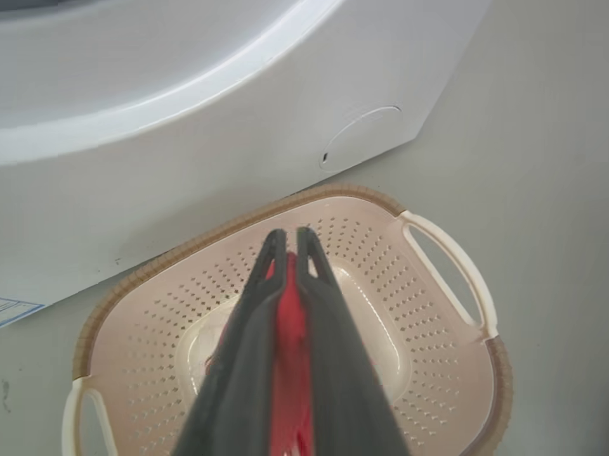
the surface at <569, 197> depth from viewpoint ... 17.7 inches
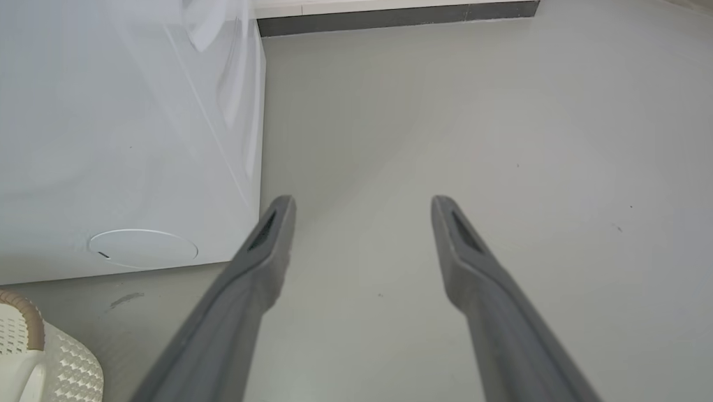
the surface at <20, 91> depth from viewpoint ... 8.4 inches
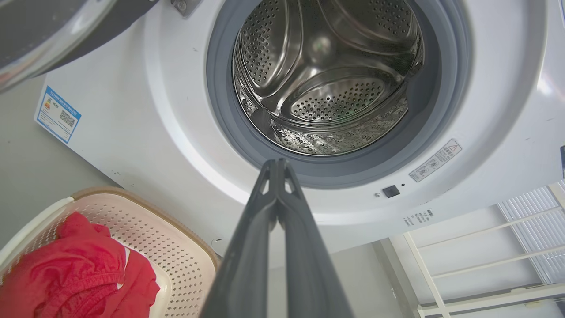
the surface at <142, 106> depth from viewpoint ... 13.2 inches
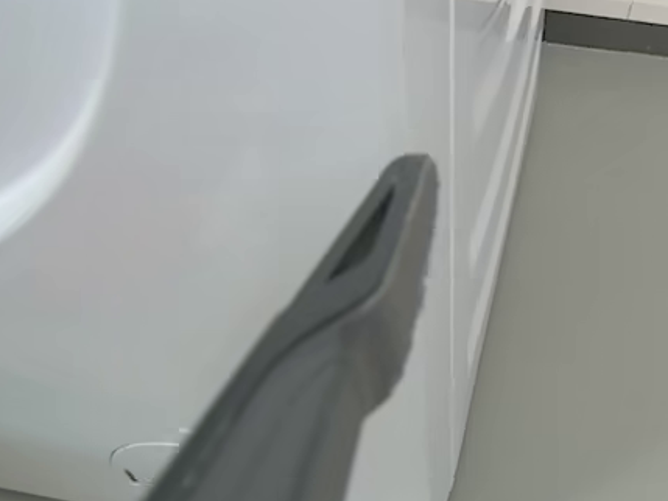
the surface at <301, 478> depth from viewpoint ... 3.0 inches
